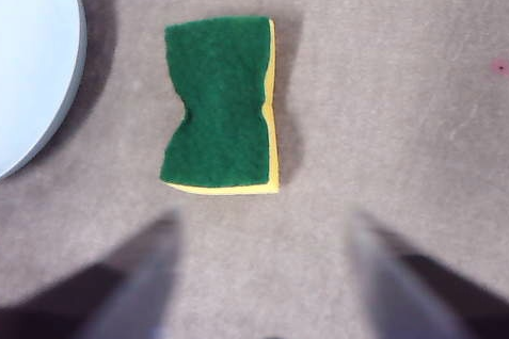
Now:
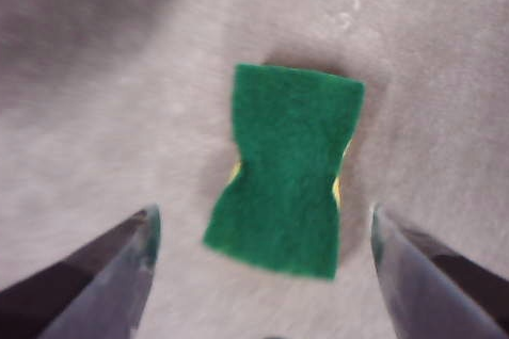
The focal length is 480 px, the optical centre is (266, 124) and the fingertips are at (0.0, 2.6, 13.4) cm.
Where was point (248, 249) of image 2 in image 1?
[194, 174]
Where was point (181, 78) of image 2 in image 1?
[135, 59]
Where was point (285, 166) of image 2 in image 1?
[214, 97]
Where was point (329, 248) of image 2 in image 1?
[260, 156]
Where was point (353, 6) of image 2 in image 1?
out of view
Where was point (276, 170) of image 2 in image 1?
[208, 103]
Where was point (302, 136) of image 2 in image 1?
[224, 71]
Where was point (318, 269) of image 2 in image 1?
[254, 175]
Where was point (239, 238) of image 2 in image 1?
[187, 166]
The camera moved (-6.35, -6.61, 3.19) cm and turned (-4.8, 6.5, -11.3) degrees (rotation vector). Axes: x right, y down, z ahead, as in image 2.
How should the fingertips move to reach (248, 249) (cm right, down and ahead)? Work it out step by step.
Match in image 1: (194, 174)
Lens distortion: small
With the camera's turn undone = (194, 174) rotated by (4.8, -6.5, 11.3) degrees = (133, 114)
Parallax in y = 114 - 249 = -135 px
Pixels from centre = 114 - 124 = -10 px
Depth = (focal length * move down - pixels from centre * move ahead) / parallax = (480 * (-6.61) - (-10) * 3.19) / (-135) = (-3172.8 - (-31.9)) / (-135) = -3140.9 / (-135) = 23.3 cm
Right of the camera = (x - centre x) * depth / focal length = (248 - 266) * 23.3 / 480 = -0.9 cm
Down from the camera = (y - centre y) * depth / focal length = (249 - 124) * 23.3 / 480 = 6.1 cm
Offset = (right, down, depth) - fingertips = (-0.9, 6.1, 23.3) - (0.0, 2.6, 13.4) = (-0.9, 3.5, 9.9) cm
If I closed now, would that point be between the fingertips? no
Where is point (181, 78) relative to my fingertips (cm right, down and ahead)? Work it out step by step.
Match in image 1: (135, 59)
Lens distortion: small
With the camera's turn undone = (135, 59) rotated by (4.8, -6.5, 11.3) degrees = (92, -17)
Parallax in y = -17 - 78 = -95 px
Pixels from centre = -17 - 124 = -141 px
Depth = (focal length * move down - pixels from centre * move ahead) / parallax = (480 * (-6.61) - (-141) * 3.19) / (-95) = (-3172.8 - (-449.79)) / (-95) = -2723.01 / (-95) = 28.7 cm
Right of the camera = (x - centre x) * depth / focal length = (181 - 266) * 28.7 / 480 = -5.1 cm
Down from the camera = (y - centre y) * depth / focal length = (78 - 124) * 28.7 / 480 = -2.8 cm
Offset = (right, down, depth) - fingertips = (-5.1, -2.8, 28.7) - (0.0, 2.6, 13.4) = (-5.1, -5.4, 15.3) cm
If I closed now, would that point be between the fingertips? no
